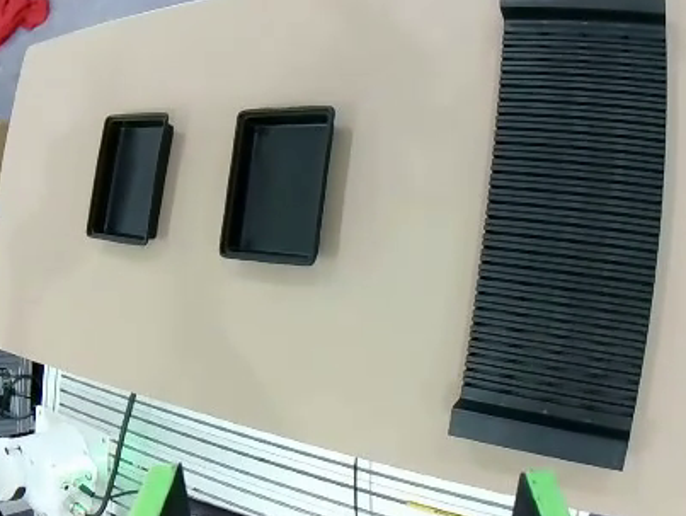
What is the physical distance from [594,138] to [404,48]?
25.6 cm

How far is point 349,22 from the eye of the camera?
0.734m

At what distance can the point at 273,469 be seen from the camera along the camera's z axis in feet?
2.894

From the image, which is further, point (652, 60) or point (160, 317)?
point (160, 317)

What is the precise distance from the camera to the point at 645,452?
20.98 inches

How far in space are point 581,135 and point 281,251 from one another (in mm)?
377

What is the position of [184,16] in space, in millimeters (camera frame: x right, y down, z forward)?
(-242, -376, 867)

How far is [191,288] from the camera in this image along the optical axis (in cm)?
80.7

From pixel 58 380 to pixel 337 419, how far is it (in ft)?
2.319

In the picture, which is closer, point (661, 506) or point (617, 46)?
point (661, 506)

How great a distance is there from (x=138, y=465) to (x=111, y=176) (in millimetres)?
515

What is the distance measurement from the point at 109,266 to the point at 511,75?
635 millimetres

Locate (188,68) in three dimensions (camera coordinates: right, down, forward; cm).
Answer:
(-22.7, -28.2, 84.9)

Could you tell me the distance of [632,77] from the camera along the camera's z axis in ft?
1.815

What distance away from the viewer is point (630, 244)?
1.788ft

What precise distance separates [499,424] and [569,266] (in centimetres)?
17.0

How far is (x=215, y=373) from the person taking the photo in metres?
0.776

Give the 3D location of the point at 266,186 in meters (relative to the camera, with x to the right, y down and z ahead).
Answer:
(-0.097, -0.091, 0.763)

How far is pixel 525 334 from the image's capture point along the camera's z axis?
0.583 metres

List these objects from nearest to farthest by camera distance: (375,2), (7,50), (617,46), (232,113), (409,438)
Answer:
(617,46) → (409,438) → (375,2) → (232,113) → (7,50)

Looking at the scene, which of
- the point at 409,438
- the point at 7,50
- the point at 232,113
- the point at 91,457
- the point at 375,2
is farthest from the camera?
the point at 7,50

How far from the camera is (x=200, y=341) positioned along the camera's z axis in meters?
0.794

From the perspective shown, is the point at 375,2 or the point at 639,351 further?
the point at 375,2
